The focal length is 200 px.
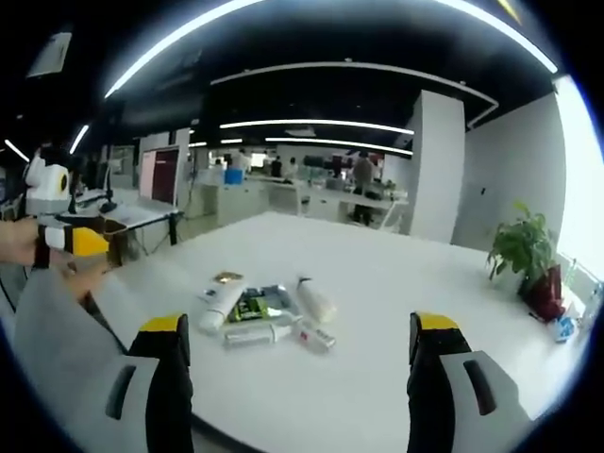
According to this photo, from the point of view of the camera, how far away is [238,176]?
125.64 inches

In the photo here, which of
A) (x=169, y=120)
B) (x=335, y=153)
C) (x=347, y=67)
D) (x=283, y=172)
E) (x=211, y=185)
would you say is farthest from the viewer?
(x=283, y=172)

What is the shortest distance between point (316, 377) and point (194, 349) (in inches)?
8.19

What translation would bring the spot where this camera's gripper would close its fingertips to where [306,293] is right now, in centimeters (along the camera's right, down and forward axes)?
(0.7, 9.2, 30.8)

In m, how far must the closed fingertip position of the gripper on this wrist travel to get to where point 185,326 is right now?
0.084

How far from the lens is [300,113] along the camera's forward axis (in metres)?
4.324

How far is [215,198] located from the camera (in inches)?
144.38

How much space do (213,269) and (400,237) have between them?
0.978m

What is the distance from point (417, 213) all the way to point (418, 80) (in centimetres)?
207.0

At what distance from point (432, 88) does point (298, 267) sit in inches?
131.53

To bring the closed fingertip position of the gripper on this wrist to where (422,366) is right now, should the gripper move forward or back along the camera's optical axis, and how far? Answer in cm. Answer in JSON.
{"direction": "back", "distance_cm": 7.0}

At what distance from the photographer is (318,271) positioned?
23.88 inches

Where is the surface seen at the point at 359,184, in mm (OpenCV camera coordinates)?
(1295, -925, 4070)

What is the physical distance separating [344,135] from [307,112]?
1.221m

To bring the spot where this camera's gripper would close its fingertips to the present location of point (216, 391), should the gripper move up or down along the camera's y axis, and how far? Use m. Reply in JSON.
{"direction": "down", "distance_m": 0.178}

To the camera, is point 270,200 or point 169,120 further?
point 270,200

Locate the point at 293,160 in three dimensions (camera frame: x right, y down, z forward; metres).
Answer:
(-0.123, -1.888, 5.433)

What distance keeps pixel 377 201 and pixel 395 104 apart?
7.156 feet

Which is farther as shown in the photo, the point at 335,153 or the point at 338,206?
the point at 335,153

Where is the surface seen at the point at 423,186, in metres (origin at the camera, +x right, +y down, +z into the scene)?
(1.737, -0.577, 2.356)

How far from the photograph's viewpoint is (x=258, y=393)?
0.687 ft

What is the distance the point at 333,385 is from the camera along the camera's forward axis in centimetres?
23.1

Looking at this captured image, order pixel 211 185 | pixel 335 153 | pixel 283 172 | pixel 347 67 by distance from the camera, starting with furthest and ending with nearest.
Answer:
pixel 283 172
pixel 335 153
pixel 211 185
pixel 347 67

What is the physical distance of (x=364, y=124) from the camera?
4222 mm

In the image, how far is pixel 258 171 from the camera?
531.1 centimetres

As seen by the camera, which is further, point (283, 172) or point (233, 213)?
point (283, 172)

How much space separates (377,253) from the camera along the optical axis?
0.788 metres
